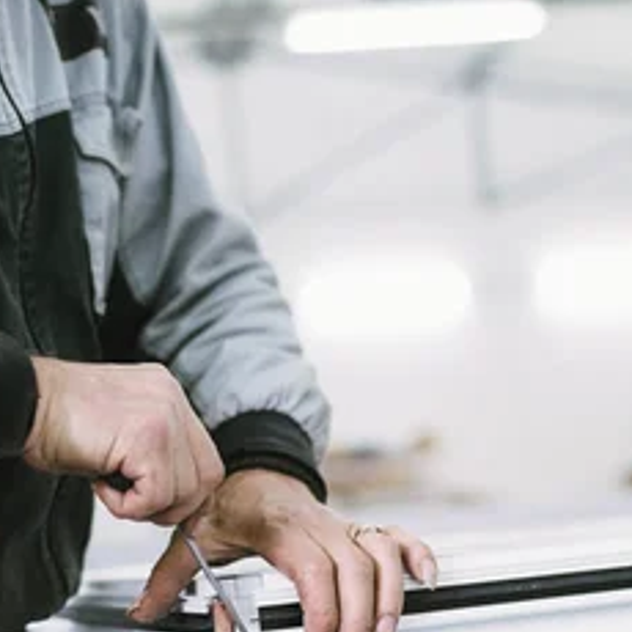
viewer distance to pixel column 67, row 427 (meters) ... 1.10
the chest pocket at column 103, row 182 depth (from camera) (meters) ... 1.36
farther object (pixel column 479, row 605 | pixel column 243, row 270) ... pixel column 243, row 270
pixel column 259, row 509 distance from lens (meters) ... 1.30
distance pixel column 259, row 509 to the chest pocket at column 103, row 182 (meters) ... 0.27
pixel column 243, row 270 to pixel column 479, row 605 dist (meters) ... 0.42
